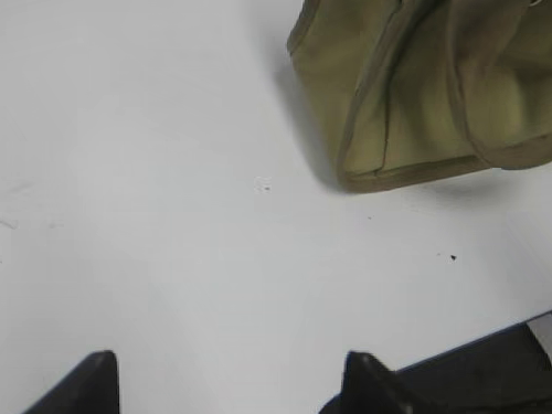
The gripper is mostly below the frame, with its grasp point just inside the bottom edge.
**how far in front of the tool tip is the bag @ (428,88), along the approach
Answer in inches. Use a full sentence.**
The along-axis distance from the fingertips to the bag @ (428,88) works out to 10.3 inches.

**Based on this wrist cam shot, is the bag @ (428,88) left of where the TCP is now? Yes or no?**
no

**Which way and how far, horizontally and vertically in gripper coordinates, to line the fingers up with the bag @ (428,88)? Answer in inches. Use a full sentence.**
Aligning the claw with the bag @ (428,88) in the end effector's frame takes 5.1 inches to the right and 1.8 inches up.

